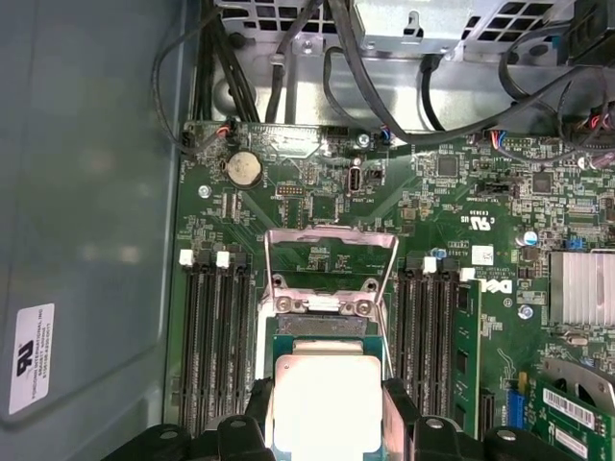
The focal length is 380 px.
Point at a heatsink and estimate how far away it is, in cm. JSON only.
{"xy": [581, 276], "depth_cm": 21.7}
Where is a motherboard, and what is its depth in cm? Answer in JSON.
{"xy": [475, 304], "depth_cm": 19.7}
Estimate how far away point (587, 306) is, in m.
0.214
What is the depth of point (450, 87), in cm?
24.8
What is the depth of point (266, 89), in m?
0.251
